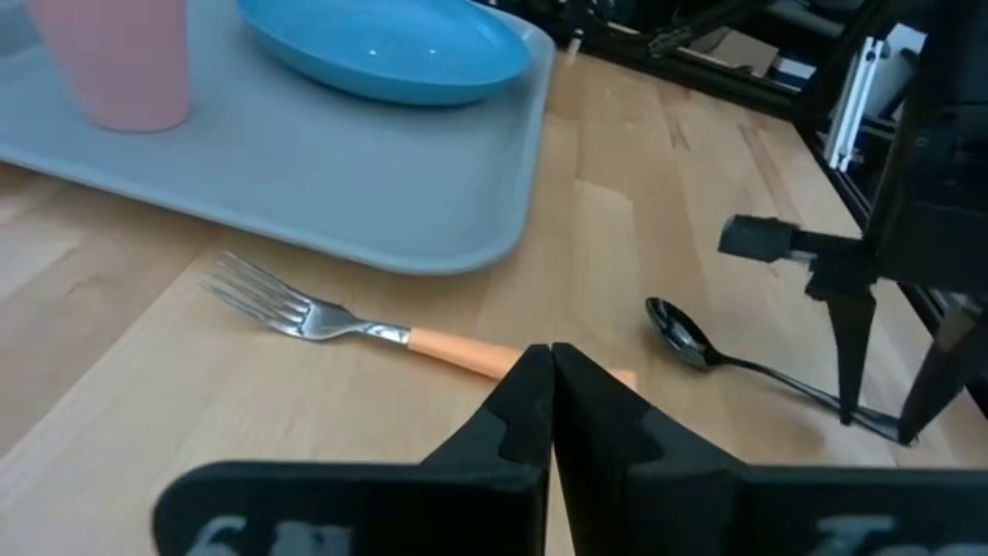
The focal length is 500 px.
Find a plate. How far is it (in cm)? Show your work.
Position in the image: (426, 53)
Opposite edges: (272, 52), (527, 52)
Apparent size = 527 - 272 = 255 px
Real size ≈ 21.2 cm
Depth = focal length * real size / apparent size = 500 * 21.2 / 255 = 41.6 cm
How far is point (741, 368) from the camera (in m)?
0.283
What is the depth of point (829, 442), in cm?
26.1
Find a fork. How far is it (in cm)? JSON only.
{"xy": [306, 317], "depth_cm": 23.0}
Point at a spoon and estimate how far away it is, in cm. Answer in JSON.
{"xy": [681, 332], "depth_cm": 27.6}
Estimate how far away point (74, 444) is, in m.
0.172
